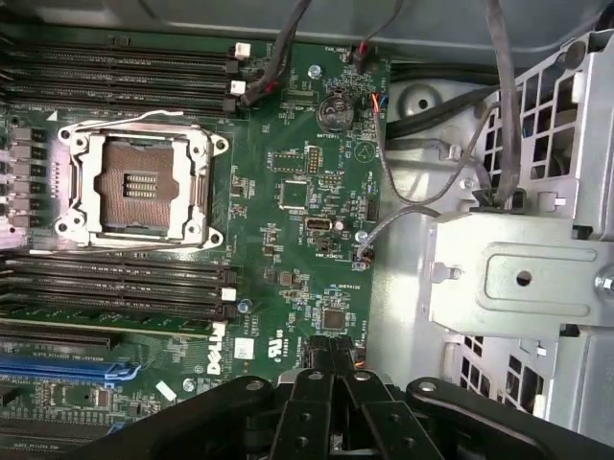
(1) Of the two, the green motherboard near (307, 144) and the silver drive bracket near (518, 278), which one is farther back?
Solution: the green motherboard
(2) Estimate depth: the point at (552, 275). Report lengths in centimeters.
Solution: 13.3 cm
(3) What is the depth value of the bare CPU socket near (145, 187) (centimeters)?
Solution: 22.5 cm
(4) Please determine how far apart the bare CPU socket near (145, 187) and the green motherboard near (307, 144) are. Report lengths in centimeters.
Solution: 10.0 cm
